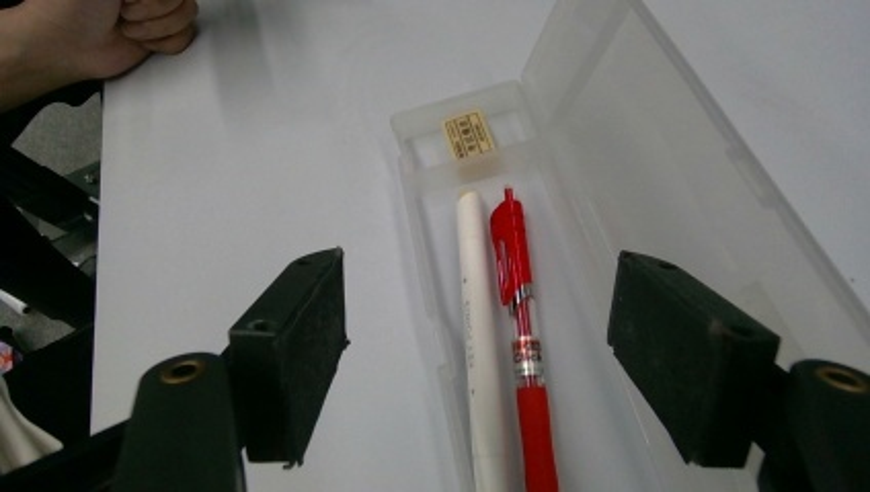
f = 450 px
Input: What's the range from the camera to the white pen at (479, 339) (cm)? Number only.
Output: 18.2
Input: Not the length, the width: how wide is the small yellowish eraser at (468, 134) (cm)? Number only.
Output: 2.1
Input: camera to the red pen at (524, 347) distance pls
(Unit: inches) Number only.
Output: 7.0
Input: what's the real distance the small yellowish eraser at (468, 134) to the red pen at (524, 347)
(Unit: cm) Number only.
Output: 11.4
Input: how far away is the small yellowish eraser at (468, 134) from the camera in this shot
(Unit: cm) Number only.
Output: 23.2
